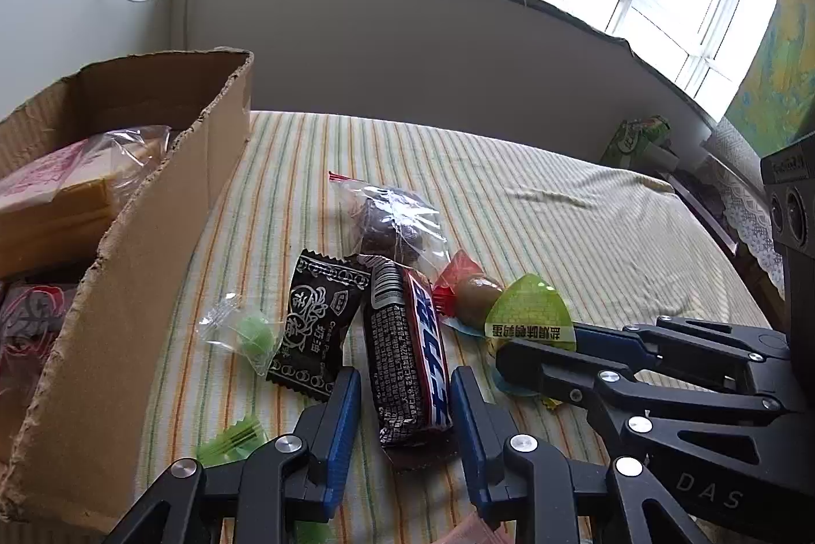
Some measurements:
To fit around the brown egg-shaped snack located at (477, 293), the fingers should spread 19 mm.
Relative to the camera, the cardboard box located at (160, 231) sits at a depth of 97 mm.
